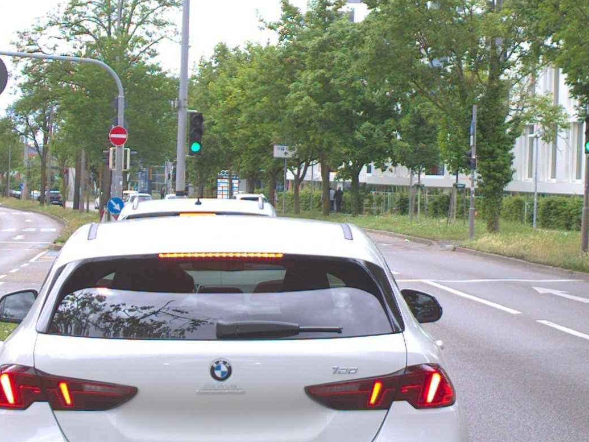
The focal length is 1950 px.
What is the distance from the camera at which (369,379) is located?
256 inches

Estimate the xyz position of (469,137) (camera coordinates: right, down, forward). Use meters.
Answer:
(6.63, -3.13, 73.88)

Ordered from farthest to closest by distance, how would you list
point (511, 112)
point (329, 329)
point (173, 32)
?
point (173, 32) > point (511, 112) > point (329, 329)

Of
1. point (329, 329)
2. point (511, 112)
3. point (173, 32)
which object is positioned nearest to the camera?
point (329, 329)

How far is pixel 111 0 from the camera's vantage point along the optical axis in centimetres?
7954

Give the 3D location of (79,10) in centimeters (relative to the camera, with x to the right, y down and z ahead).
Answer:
(-871, -845, 7869)

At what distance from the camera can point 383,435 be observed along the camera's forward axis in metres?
6.55

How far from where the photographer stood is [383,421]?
650cm

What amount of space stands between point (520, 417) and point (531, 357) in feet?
19.1

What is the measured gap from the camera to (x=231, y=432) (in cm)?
660

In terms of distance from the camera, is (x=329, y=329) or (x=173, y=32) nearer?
(x=329, y=329)

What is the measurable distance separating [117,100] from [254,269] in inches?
2287

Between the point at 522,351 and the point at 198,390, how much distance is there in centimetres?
1453

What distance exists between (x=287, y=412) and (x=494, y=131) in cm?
5892

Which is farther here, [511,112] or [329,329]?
[511,112]

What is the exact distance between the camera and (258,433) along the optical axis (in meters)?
6.61

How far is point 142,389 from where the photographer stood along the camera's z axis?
21.2 feet

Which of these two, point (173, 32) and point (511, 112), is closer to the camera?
point (511, 112)

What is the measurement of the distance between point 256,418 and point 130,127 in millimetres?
51942

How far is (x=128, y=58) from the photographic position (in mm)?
66189

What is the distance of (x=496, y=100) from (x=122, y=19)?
18028 mm

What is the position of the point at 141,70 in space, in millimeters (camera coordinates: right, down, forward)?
(-5083, -4981, 64857)

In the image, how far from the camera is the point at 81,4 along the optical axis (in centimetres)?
7914
